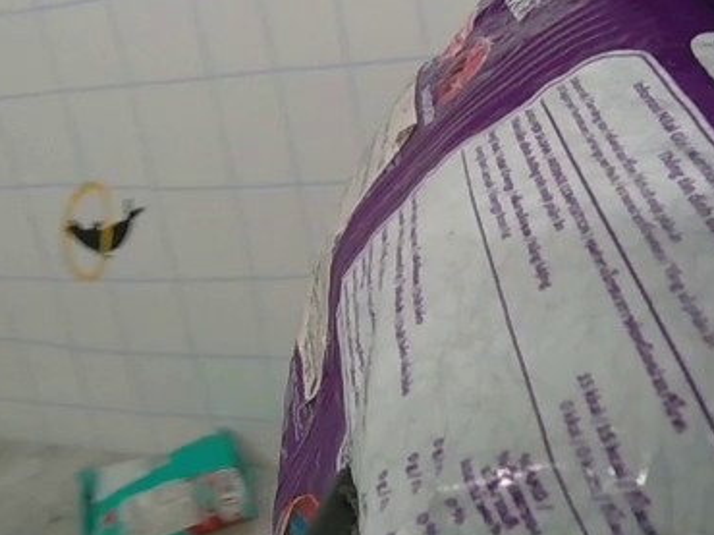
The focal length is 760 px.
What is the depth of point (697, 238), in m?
0.068
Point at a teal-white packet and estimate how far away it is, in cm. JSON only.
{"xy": [164, 497], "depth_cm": 64.8}
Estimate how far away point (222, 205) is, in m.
0.658
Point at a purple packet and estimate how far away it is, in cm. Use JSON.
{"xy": [635, 290], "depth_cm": 6.7}
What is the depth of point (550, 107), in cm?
8.8
